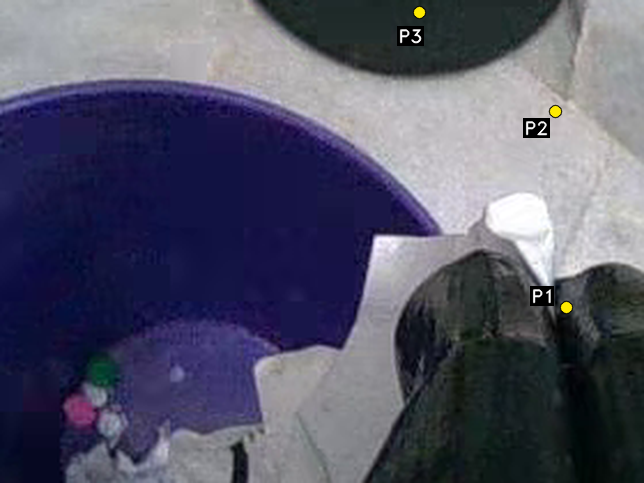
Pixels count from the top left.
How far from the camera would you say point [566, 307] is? 8.7cm.
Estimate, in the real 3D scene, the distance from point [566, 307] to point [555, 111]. 63.6cm.
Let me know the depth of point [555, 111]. 69.6cm.
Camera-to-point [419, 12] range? 68.6cm.
